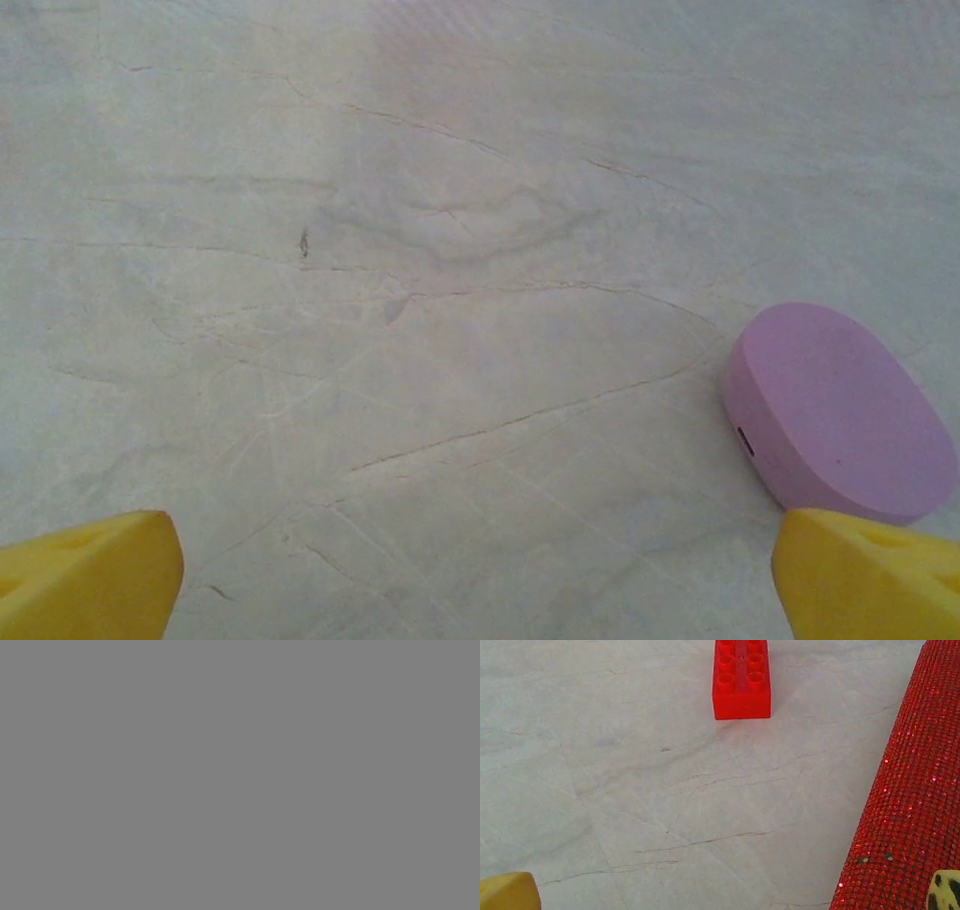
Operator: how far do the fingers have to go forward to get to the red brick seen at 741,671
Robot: 0.148m
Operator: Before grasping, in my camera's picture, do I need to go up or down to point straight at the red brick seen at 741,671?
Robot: up
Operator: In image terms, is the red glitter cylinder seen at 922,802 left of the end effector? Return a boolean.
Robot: false
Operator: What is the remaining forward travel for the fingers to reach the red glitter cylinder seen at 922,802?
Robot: 0.052m
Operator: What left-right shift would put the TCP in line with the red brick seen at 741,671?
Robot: right by 0.006m
